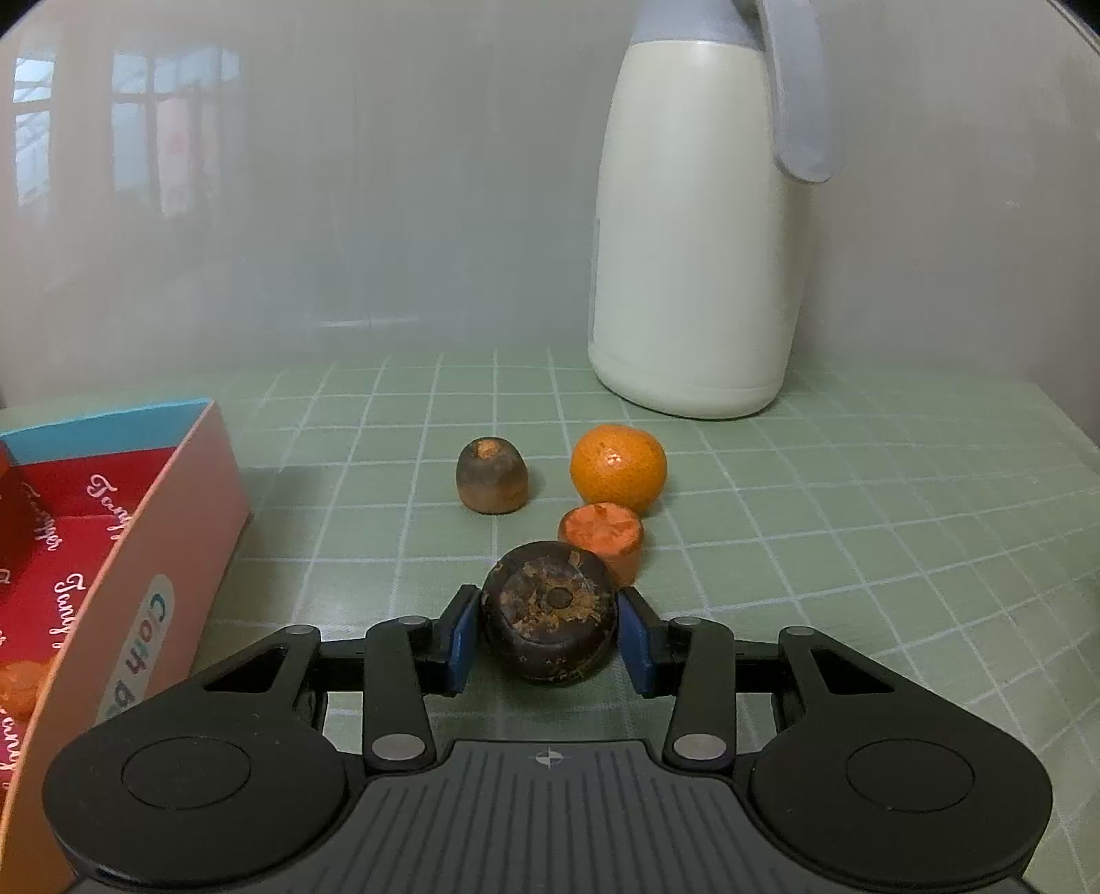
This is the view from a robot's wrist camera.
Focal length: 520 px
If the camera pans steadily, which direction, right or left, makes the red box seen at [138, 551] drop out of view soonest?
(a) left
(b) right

b

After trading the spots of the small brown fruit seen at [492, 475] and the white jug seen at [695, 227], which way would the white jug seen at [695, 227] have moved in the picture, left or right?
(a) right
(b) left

b

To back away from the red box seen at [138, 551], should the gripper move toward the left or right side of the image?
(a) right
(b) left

a

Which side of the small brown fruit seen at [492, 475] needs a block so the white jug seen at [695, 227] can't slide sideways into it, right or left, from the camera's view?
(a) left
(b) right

b

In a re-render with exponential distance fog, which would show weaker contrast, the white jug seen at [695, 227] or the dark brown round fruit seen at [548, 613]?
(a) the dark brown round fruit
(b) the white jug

b

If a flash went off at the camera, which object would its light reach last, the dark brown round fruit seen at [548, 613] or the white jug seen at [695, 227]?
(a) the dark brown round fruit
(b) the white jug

b

